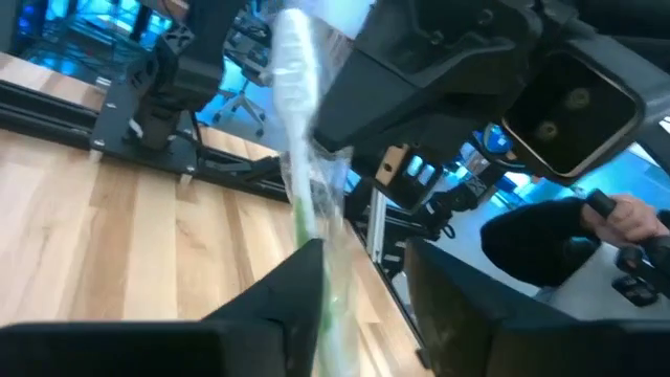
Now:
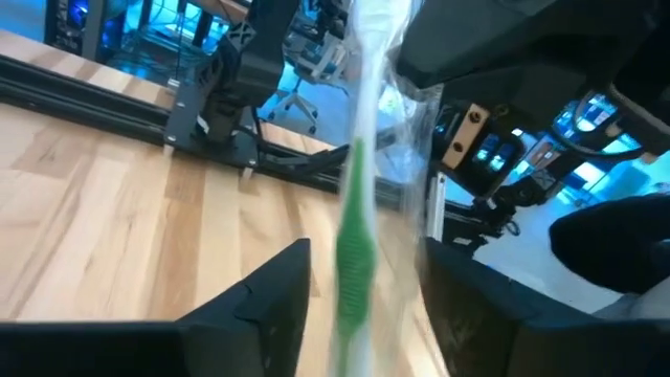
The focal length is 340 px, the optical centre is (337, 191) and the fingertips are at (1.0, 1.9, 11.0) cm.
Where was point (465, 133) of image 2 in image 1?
[393, 156]
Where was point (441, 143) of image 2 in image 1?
[374, 162]
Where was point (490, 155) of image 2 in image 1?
[417, 173]
